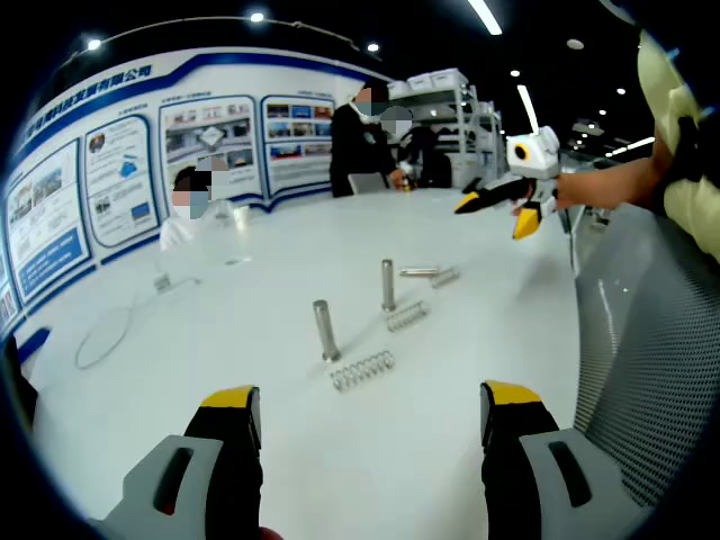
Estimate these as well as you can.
Could you estimate how far the surface at (343, 86) is from the camera?
a. 116 centimetres
b. 226 centimetres
=> b
Could you estimate how far the surface at (204, 108) is from the camera?
a. 134 centimetres
b. 64 centimetres
c. 31 centimetres
=> a
Could you estimate how far the surface at (287, 158) is from the camera?
a. 77 centimetres
b. 129 centimetres
c. 216 centimetres
=> c
Could you estimate how far the surface at (371, 341) is from the camera?
a. 22 centimetres
b. 37 centimetres
=> a
Could you estimate how far the surface at (183, 383) is from the camera?
a. 17 centimetres
b. 28 centimetres
=> a
Could you estimate how far the surface at (215, 194) is from the camera?
a. 174 centimetres
b. 88 centimetres
=> a
Is the surface at (215, 398) less than 13 centimetres out from the lens?
a. Yes
b. No
=> a
